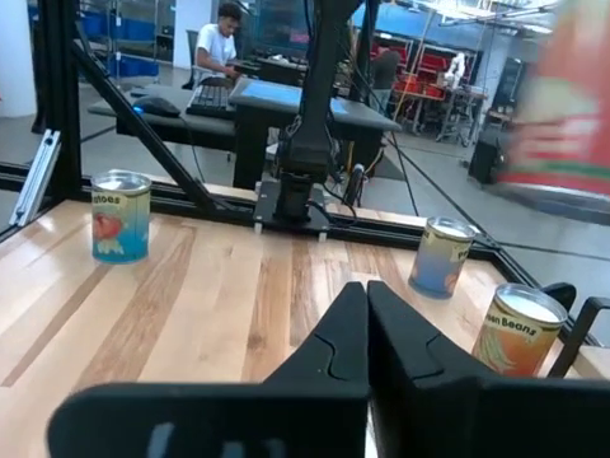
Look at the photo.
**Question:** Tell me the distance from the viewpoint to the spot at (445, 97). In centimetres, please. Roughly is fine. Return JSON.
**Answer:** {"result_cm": 473}

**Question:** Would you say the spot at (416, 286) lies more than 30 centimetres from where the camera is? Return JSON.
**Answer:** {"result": true}

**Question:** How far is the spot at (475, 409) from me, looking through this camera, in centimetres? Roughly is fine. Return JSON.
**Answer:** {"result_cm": 4}

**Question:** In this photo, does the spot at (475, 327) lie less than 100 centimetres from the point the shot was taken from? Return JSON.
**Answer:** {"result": true}

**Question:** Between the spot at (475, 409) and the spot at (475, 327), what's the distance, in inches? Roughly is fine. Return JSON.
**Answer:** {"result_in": 21}

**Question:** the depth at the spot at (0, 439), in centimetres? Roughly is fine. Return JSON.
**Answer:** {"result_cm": 29}

